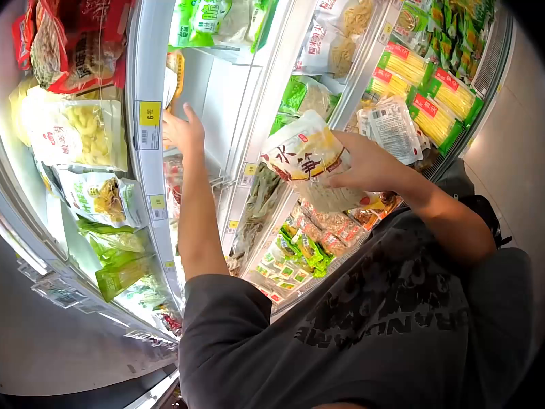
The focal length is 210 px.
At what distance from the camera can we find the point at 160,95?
205mm

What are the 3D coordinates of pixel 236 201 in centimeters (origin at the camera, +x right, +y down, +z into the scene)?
(-10.5, -0.8, 61.2)

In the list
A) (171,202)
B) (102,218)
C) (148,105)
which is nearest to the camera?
(148,105)

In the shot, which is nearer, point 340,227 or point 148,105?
point 148,105

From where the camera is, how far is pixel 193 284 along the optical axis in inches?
11.90

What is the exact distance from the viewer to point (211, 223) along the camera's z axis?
409mm

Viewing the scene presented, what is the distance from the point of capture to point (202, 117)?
533 mm

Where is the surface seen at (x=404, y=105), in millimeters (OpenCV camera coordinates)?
(432, -313, 515)

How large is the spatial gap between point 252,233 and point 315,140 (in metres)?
0.631

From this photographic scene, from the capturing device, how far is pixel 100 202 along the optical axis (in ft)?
0.980

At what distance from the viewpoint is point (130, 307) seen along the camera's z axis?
74.3 cm

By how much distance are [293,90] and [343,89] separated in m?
0.156

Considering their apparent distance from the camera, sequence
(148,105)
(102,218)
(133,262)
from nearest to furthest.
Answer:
1. (148,105)
2. (102,218)
3. (133,262)

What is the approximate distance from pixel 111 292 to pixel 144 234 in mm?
225

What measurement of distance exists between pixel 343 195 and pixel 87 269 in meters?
0.850

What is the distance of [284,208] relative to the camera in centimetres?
85.7

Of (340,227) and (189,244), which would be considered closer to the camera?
(189,244)

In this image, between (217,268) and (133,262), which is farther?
(133,262)

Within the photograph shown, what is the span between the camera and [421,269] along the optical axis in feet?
0.748

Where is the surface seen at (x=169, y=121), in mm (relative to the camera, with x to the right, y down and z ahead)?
(-239, -196, 417)

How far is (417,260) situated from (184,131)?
1.654 ft

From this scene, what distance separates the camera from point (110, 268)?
381 mm

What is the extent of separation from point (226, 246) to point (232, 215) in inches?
7.81
